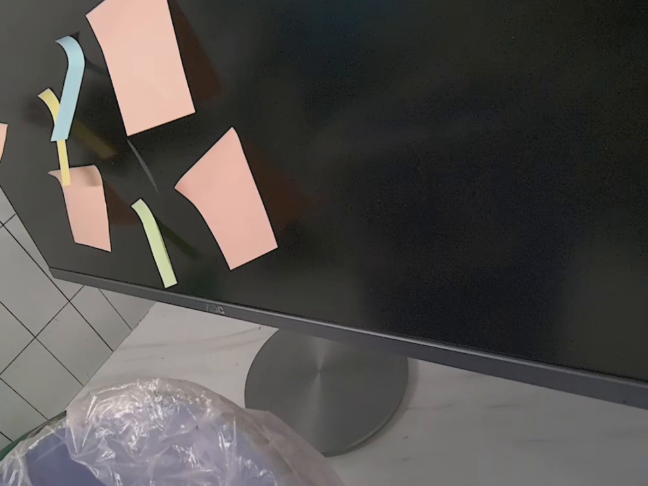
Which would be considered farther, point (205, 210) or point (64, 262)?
point (64, 262)

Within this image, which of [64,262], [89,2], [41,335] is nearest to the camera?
[89,2]

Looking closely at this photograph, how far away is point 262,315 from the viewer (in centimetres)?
36.8

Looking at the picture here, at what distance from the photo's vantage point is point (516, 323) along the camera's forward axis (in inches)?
10.60

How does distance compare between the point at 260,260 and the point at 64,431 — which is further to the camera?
the point at 260,260

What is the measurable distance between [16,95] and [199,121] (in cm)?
21.7

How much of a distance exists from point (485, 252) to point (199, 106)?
186 millimetres

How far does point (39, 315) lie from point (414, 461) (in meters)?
0.63

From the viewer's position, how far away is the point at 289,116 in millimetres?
260

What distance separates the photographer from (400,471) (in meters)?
0.44

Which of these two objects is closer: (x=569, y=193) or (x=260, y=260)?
(x=569, y=193)

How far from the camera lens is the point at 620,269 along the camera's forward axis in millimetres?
232

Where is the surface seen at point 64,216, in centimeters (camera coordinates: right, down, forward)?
(-28.8, -3.0, 44.5)

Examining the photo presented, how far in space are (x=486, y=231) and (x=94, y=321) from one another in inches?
29.39

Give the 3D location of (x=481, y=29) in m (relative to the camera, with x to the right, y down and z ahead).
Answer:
(0.059, -0.078, 0.204)

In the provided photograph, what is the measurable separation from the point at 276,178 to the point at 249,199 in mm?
31

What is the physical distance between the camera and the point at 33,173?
427 millimetres

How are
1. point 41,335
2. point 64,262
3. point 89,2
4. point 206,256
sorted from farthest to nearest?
point 41,335 > point 64,262 > point 206,256 > point 89,2

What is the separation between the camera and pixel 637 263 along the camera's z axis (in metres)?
0.23

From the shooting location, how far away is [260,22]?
238 millimetres

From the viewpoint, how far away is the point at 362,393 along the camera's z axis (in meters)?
0.51

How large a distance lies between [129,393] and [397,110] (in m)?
0.19

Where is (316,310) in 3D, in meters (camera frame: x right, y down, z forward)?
(-0.008, 0.047, 0.336)
